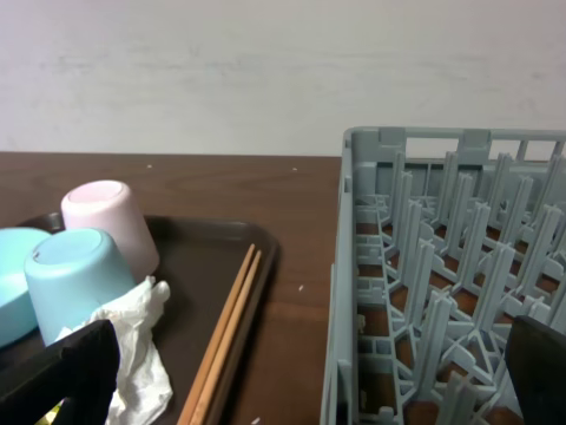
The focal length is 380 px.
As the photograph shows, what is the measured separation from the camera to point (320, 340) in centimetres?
29.8

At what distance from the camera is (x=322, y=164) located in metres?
0.579

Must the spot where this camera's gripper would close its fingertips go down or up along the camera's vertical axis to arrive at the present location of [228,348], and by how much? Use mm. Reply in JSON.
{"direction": "down", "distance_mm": 66}

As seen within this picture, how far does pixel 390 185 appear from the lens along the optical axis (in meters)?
0.438

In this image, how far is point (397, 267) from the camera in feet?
1.115

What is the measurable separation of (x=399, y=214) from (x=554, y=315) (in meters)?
0.159

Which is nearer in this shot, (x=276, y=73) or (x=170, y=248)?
(x=170, y=248)

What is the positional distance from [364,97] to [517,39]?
213 mm

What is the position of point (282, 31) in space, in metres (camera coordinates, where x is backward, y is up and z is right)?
(-0.523, 0.248, 0.000)

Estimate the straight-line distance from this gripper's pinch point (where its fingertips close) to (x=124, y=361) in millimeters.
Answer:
45

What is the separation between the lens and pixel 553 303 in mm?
255

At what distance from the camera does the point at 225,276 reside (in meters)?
0.369

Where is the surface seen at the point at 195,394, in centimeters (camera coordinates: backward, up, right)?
(-25.5, -11.9, -5.7)

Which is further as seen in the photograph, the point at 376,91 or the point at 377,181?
the point at 376,91

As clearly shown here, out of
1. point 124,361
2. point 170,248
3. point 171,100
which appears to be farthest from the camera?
point 171,100

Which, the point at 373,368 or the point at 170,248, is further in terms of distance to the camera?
the point at 170,248

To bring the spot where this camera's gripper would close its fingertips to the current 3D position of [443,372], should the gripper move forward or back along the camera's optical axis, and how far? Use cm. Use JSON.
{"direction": "forward", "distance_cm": 15.9}

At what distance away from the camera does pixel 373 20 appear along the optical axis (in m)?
0.499

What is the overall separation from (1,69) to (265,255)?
0.537 metres

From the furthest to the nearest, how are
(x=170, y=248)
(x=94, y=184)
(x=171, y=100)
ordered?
(x=171, y=100) → (x=170, y=248) → (x=94, y=184)

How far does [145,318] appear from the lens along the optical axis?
0.903ft

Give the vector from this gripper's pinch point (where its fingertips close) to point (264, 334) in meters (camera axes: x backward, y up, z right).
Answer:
(-0.212, -0.063, -0.021)

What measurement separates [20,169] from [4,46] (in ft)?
0.591

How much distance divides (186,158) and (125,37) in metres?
0.190

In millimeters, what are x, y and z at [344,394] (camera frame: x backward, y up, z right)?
(-162, -78, 27)

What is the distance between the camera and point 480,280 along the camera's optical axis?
32.7 cm

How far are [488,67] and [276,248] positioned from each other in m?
0.391
